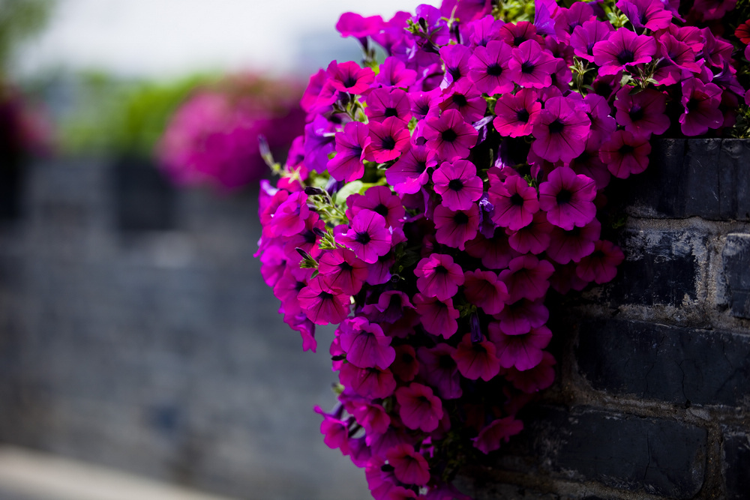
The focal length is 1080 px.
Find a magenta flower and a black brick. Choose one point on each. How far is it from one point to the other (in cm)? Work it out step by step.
Magenta flower: pixel (560, 130), depth: about 106.9 cm
Black brick: pixel (657, 267), depth: about 108.6 cm
Difference across the image: about 17.0 cm
Depth difference = 108.6 - 106.9 = 1.7 cm
Straight-line distance = sqrt(difference across the image^2 + depth difference^2) = sqrt(17.0^2 + 1.7^2) = 17.1 cm
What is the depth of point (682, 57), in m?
1.069
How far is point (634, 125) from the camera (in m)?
1.073
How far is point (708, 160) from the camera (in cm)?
106.6
